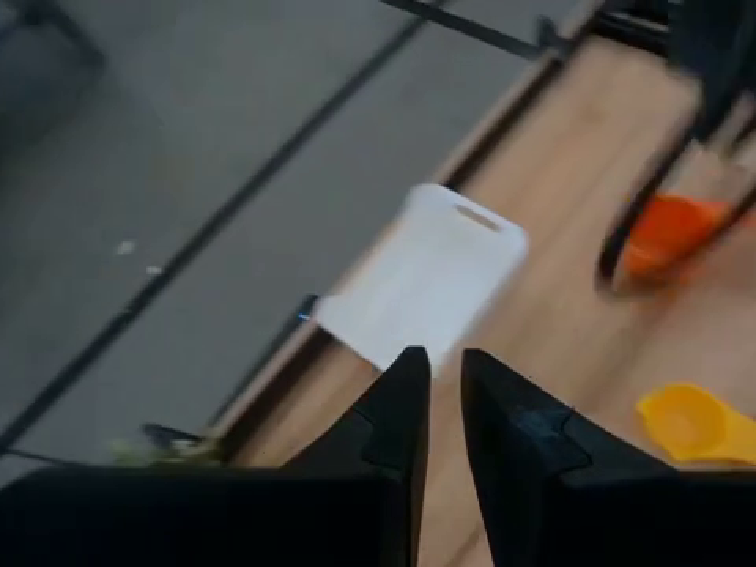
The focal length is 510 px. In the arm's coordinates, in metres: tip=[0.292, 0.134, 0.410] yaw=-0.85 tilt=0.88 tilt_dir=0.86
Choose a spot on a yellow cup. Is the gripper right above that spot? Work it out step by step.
Yellow cup: pixel (703, 432)
Where the gripper would land: (495, 532)
Gap right in the image ≈ 0.191 m
Gap up in the image ≈ 0.075 m
Image right, in the arm's axes = (cos(yaw), sin(yaw)) = (cos(-0.85), sin(-0.85)) = (0.660, -0.751)
Image up, in the arm's axes = (-sin(yaw), cos(yaw)) = (0.751, 0.660)
Move = gap right × image right + gap up × image up = 0.191 × (0.660, -0.751) + 0.075 × (0.751, 0.660) = (0.182, -0.094) m
Goal = tip + move = (0.292, 0.134) + (0.182, -0.094) = (0.474, 0.040) m
Length of the move = √(0.182² + (-0.094)²) = 0.205 m
Lined up (within 0.02 m)? 0.205 ≥ 0.02, so no
